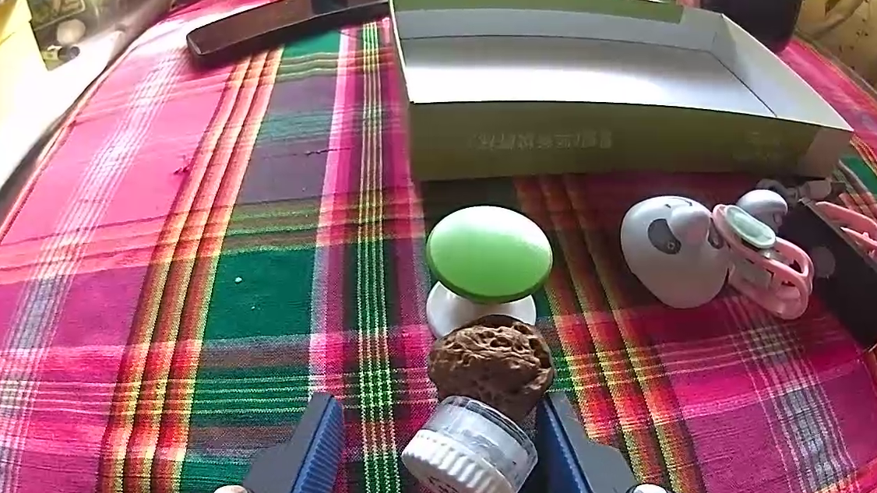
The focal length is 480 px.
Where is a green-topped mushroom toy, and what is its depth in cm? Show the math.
Position in the image: (487, 256)
Endpoints: (433, 274), (552, 258)
Apparent span = √((552 - 433)² + (274 - 258)²) = 120 px
Physical span ≈ 3.2 cm
Distance = focal length × physical span / apparent span = 480 × 3.2 / 120 = 12.8 cm
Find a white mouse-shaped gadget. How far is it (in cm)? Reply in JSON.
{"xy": [673, 249], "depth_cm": 14.3}
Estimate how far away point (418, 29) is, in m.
0.266
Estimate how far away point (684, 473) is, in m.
0.114
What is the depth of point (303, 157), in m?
0.199
